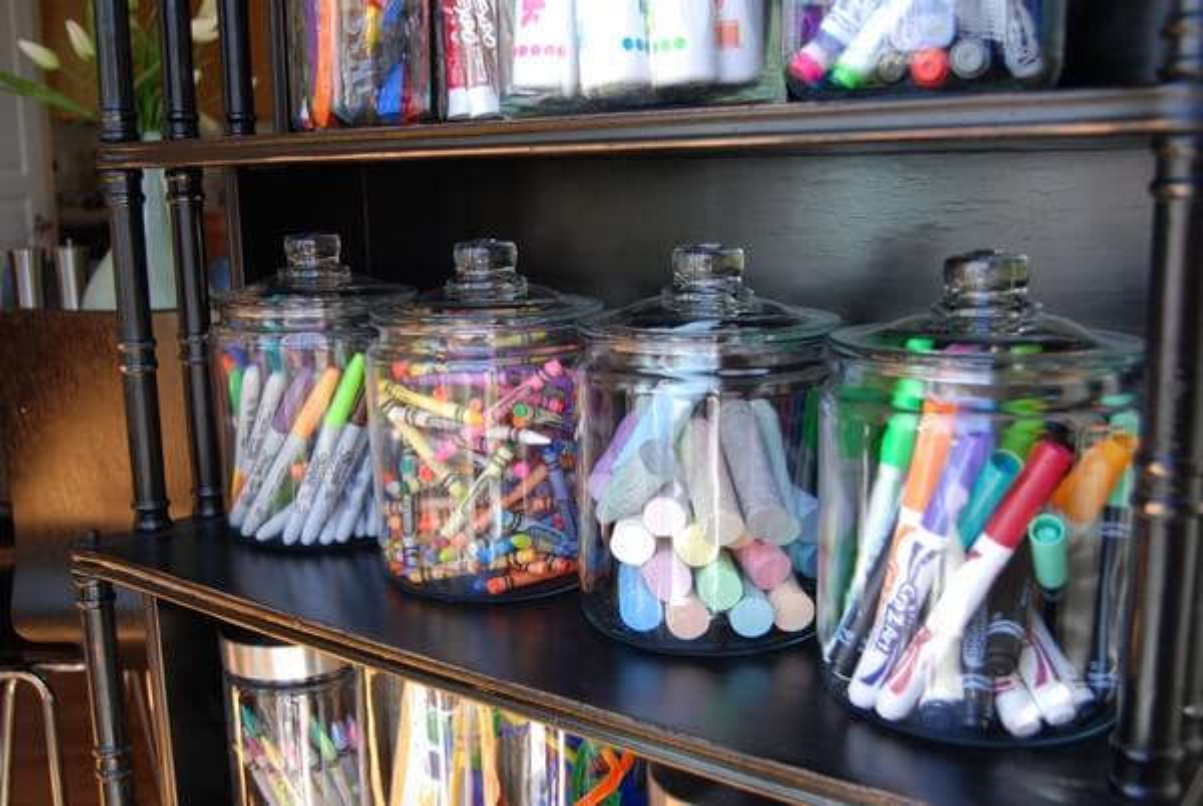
1. Looking at this photo, what's the depth of the spot at pixel x=680, y=510?
a. 69.5 inches
b. 138.5 inches
c. 276.1 inches
d. 34.8 inches
d
2. What's the distance from my viewpoint to the marker at pixel x=973, y=578?
a. 101.1 inches
b. 46.1 inches
c. 68.2 inches
d. 31.1 inches
d
3. Estimate how far from the lens the glass jar lid at pixel x=985, y=321 is.
a. 32.8 inches
b. 22.7 inches
a
